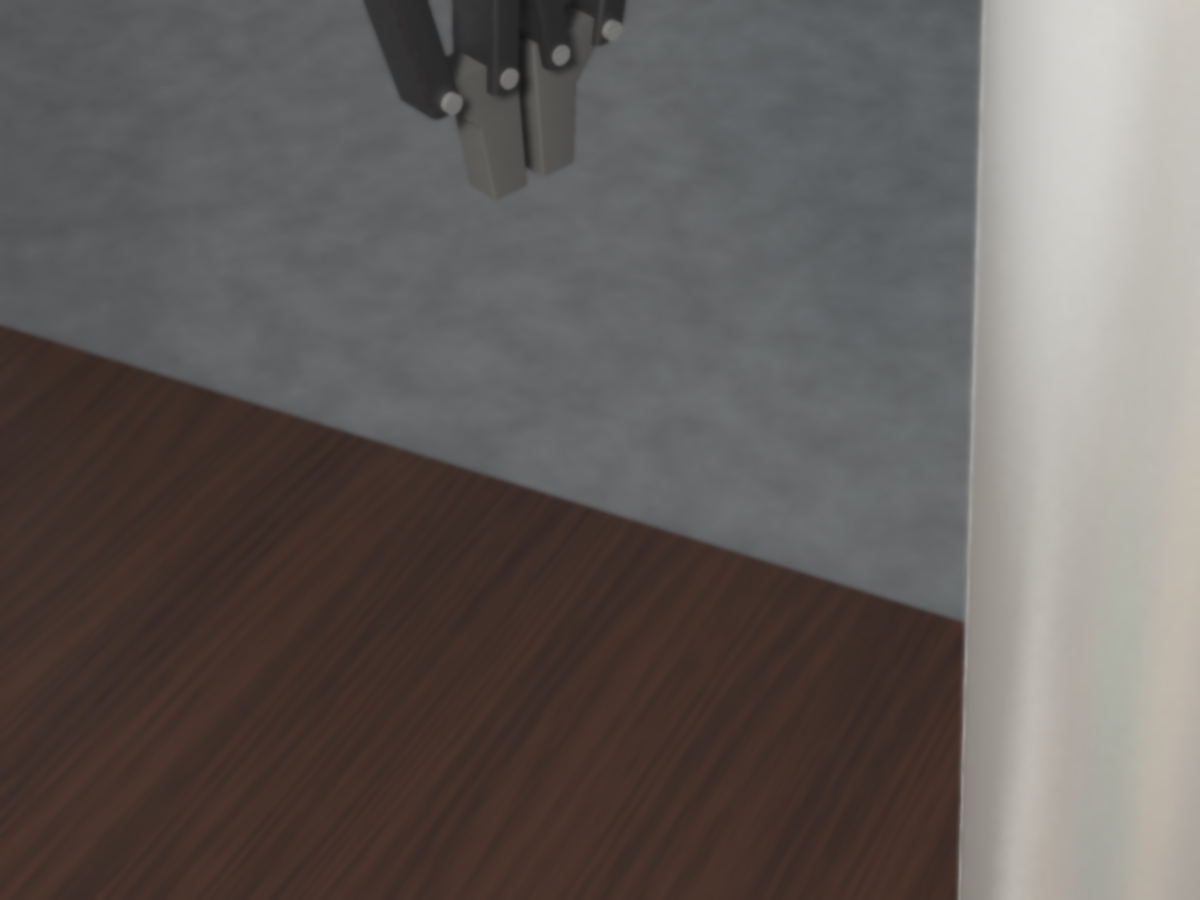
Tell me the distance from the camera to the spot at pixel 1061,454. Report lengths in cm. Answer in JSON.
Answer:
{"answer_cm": 13.1}
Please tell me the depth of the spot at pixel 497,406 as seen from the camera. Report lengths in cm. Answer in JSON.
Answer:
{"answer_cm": 211.4}
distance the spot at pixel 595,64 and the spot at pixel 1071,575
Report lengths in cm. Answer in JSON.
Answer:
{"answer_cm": 263.9}
